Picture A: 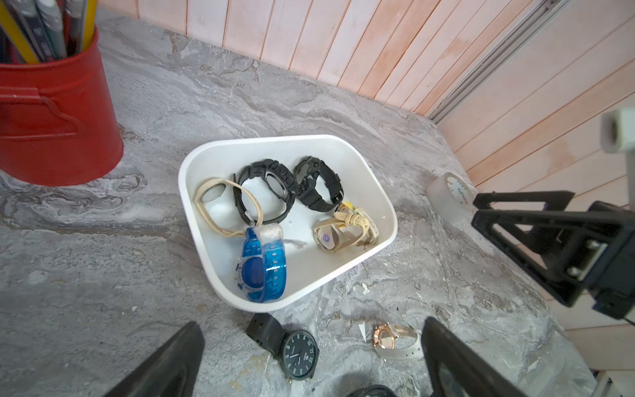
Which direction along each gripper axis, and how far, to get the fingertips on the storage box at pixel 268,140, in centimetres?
It's 5.0cm to the left, 3.2cm up and 19.8cm forward.
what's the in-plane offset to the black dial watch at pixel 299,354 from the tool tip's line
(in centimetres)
Go 1.2cm to the left and 13.4cm down.
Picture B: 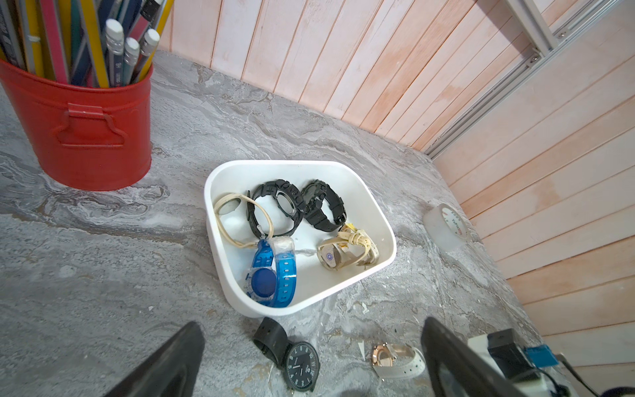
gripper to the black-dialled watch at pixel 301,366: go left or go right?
Should be left.
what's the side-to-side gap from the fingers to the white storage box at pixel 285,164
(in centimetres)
Looks like 3.5cm to the left.
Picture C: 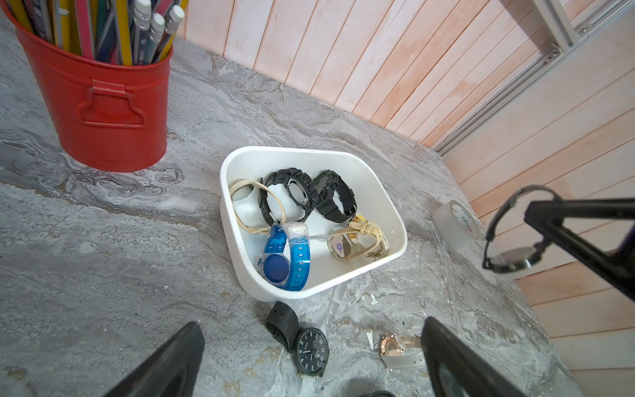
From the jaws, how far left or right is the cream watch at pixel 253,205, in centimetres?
About 7.5cm to the left.
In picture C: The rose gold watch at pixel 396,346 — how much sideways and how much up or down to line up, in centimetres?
10.6cm to the right and 19.0cm down to line up with the rose gold watch at pixel 396,346.
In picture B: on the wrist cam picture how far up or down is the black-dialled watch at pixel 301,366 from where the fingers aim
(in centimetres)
Shift 15.2cm down to line up.
